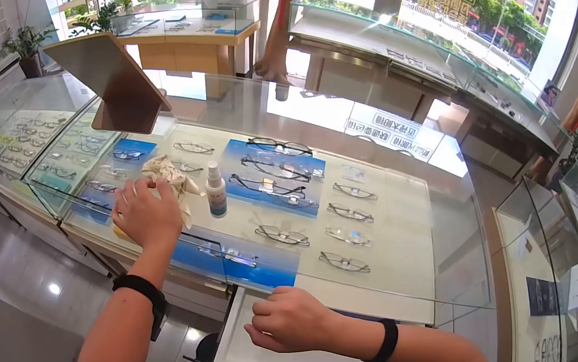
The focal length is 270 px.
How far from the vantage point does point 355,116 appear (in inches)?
113.94

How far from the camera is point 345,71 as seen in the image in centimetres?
196.9

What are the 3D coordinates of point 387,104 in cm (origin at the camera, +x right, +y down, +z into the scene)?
(84.2, -65.4, 206.9)

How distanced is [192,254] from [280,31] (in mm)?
1915

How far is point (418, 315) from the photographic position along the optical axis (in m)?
0.570

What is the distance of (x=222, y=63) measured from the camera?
1844 mm

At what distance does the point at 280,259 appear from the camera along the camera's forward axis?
0.591 m

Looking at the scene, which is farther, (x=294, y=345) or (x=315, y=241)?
(x=315, y=241)

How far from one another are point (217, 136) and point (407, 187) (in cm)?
65.9

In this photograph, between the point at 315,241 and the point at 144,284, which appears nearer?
the point at 144,284

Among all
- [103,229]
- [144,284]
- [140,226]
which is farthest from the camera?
[103,229]

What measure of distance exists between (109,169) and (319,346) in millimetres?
773

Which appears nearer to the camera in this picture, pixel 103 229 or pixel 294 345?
pixel 294 345

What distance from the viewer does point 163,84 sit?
3.078 meters

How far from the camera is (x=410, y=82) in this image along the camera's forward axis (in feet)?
5.905

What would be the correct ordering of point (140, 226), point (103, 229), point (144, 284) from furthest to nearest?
point (103, 229)
point (140, 226)
point (144, 284)

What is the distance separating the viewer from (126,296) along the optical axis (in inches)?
9.91

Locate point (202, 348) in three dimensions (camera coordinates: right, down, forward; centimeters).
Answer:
(-23.7, 47.3, 61.1)

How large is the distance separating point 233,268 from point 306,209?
251mm

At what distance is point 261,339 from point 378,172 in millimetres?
699

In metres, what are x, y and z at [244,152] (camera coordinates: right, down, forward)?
(-0.133, -0.088, 0.790)

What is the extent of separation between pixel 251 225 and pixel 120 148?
0.536 m

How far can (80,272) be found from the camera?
1.070m
